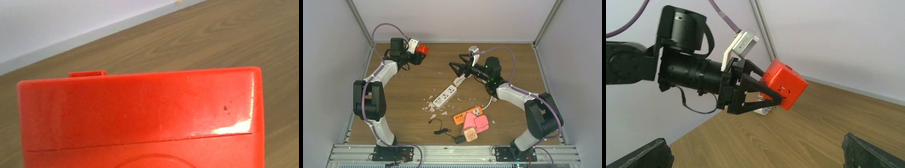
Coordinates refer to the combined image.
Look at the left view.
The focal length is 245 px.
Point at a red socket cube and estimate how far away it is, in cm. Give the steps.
Position in the image: (138, 164)
Edges: (24, 167), (264, 161)
Apparent span = √((264 - 24)² + (167 - 161)²) = 240 px
Physical span ≈ 5.7 cm
Distance = focal length · physical span / apparent span = 245 · 5.7 / 240 = 5.8 cm
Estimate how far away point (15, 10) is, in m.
0.276
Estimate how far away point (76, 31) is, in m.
0.349
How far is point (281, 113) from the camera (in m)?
0.312
